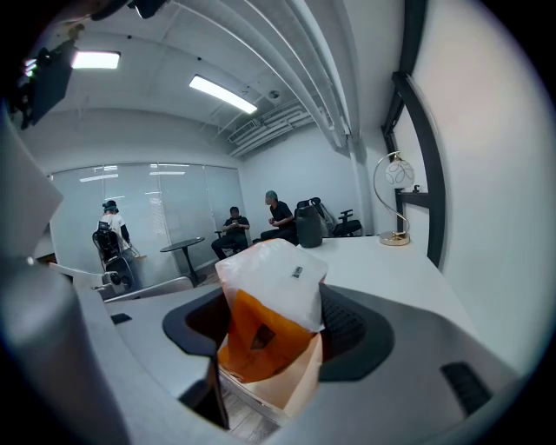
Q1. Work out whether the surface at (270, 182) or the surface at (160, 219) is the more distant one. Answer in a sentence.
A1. My answer is the surface at (270, 182).

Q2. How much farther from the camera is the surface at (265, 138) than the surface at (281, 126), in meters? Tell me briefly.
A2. Something like 0.39 m.

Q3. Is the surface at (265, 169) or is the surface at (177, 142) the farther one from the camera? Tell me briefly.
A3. The surface at (265, 169).

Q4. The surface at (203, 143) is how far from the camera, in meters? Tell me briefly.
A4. Depth: 2.83 m.

